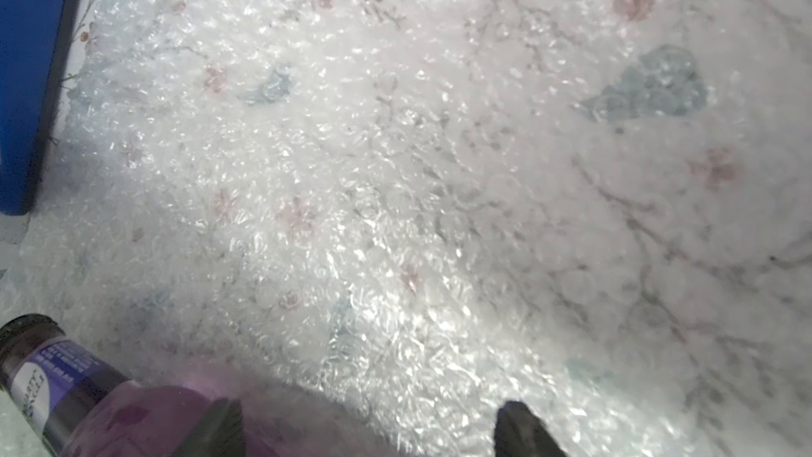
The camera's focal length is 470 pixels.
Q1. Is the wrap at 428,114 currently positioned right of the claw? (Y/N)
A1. Y

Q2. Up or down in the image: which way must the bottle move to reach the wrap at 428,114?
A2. up

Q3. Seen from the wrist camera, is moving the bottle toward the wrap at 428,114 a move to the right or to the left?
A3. right

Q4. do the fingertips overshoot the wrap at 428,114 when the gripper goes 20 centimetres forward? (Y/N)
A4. Y

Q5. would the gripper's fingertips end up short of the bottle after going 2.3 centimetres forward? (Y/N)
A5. Y

